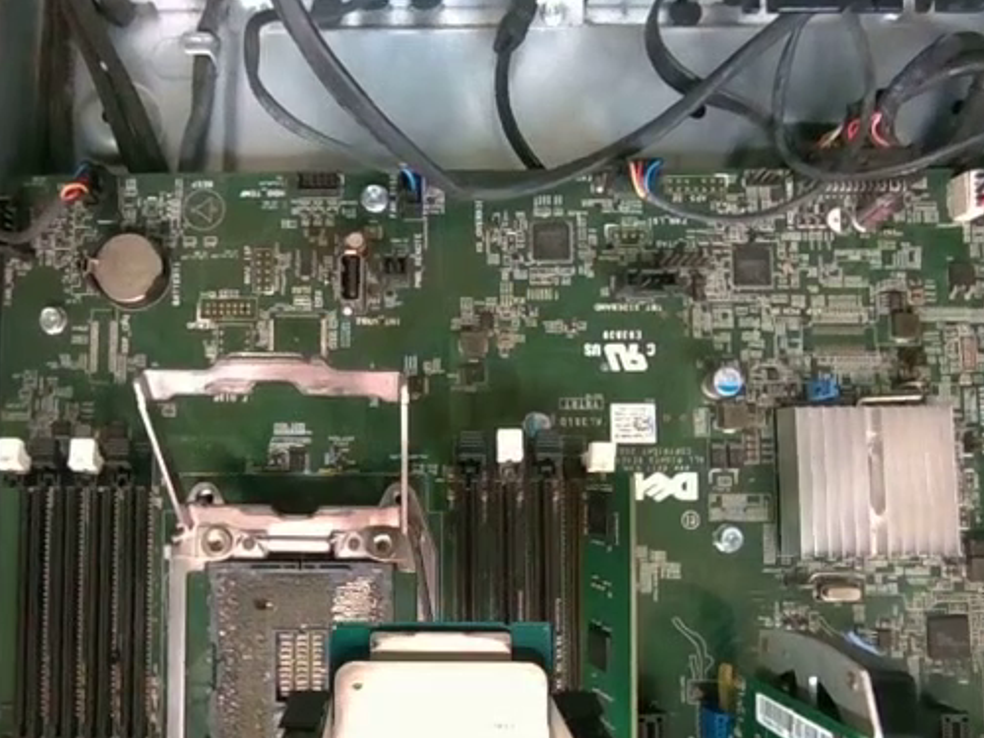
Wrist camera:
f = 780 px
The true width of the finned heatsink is 4.6 cm.
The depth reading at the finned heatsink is 21.0 cm.
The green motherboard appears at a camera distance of 22.6 cm.
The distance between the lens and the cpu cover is 22.6 cm.
